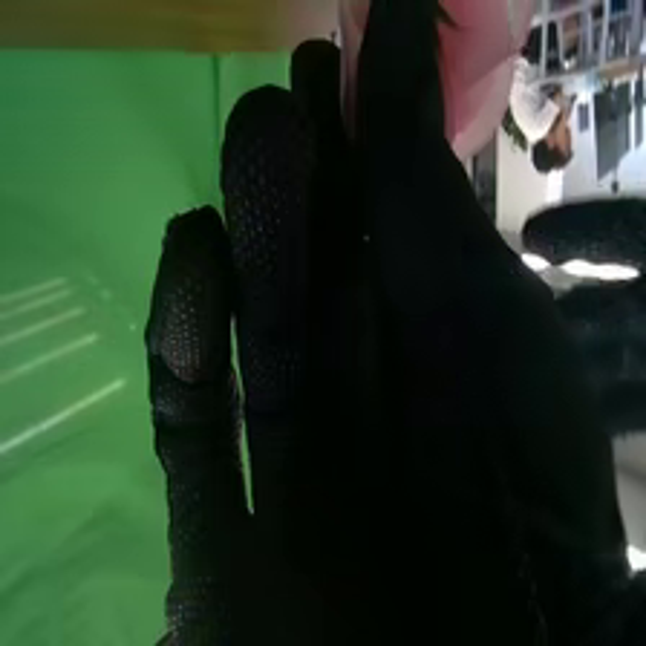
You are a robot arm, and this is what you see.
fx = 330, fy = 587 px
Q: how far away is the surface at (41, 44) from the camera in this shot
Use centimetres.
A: 26.1
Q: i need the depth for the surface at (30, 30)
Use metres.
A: 0.245
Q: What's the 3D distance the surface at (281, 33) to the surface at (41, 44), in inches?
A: 9.2
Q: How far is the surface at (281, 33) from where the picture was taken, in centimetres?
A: 39.7
